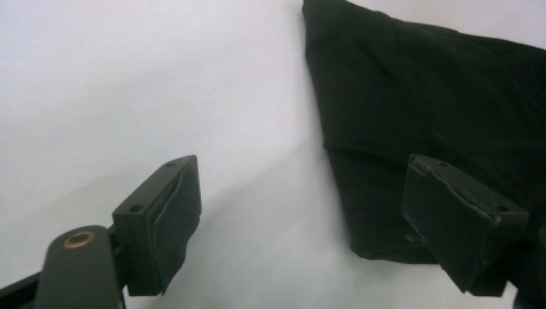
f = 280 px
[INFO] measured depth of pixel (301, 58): 188 millimeters
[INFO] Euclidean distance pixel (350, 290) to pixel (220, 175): 79 millimeters
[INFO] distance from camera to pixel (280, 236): 128 millimeters
